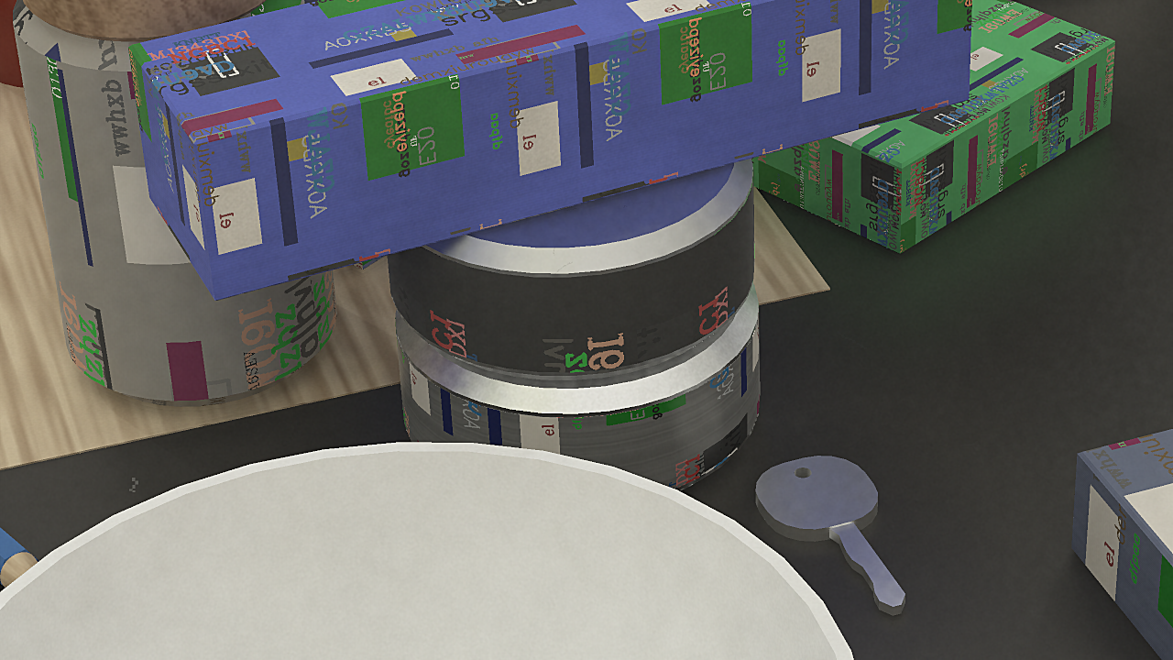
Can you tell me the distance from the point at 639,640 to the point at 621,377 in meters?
0.095

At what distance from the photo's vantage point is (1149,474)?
0.653 m

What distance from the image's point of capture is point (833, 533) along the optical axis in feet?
2.235

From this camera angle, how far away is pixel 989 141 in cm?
78.9

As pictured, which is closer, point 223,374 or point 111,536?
point 111,536

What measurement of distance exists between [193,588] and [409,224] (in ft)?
0.332

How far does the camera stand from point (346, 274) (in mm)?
783

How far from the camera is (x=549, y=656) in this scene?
23.87 inches

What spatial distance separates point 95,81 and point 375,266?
4.91 inches

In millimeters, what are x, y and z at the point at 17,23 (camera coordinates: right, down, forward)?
(-131, -71, 698)

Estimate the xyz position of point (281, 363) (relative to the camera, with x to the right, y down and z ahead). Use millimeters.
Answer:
(-74, 8, 733)

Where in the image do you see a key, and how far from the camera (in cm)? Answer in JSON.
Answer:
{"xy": [828, 513], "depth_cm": 68.6}

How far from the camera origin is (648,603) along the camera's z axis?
59.5 centimetres

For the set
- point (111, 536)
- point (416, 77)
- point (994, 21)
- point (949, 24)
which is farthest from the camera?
point (994, 21)

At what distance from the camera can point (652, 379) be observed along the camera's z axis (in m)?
0.678

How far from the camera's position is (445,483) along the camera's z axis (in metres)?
0.603

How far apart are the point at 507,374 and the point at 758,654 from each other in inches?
5.00

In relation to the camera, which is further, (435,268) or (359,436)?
(359,436)
